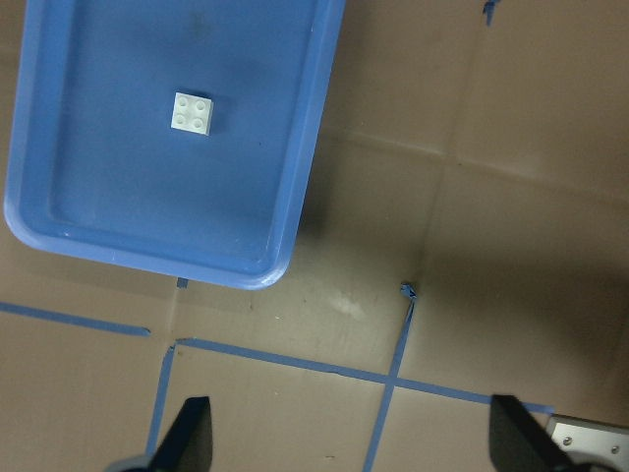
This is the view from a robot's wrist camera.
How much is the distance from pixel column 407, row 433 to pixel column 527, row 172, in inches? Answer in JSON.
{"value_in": 12.3}
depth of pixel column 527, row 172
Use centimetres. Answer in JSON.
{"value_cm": 47.0}
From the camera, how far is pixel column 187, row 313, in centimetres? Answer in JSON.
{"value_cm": 47.3}
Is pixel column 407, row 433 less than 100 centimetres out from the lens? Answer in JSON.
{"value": true}
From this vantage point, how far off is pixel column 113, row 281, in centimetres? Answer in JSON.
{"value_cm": 46.2}
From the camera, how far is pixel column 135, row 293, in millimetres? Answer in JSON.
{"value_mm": 466}
